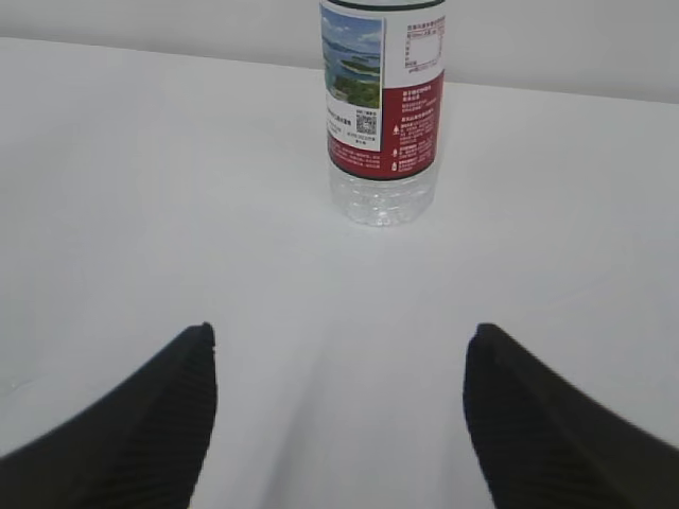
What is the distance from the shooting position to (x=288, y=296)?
26.5cm

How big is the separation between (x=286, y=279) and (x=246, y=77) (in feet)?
0.807

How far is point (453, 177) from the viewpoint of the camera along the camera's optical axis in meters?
0.336

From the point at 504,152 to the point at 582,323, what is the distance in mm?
151

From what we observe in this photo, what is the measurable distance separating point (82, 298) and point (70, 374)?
0.047m

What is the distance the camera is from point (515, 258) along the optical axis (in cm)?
27.9

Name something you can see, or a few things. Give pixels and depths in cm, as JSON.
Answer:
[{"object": "bottle", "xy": [381, 117], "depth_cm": 25.8}]

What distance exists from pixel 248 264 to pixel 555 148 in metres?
0.221

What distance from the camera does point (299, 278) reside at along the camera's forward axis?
0.274 m

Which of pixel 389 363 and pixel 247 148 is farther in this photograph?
pixel 247 148

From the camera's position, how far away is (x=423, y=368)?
0.745ft

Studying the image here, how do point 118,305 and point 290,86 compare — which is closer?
point 118,305

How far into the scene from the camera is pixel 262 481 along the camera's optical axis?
19.3 cm

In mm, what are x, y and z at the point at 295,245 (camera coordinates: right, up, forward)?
(-26, -5, 294)

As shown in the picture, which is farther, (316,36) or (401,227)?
(316,36)

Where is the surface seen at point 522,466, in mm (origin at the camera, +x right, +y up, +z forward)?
(30, -38, 87)

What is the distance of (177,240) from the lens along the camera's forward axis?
0.300 meters

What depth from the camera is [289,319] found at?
0.252m
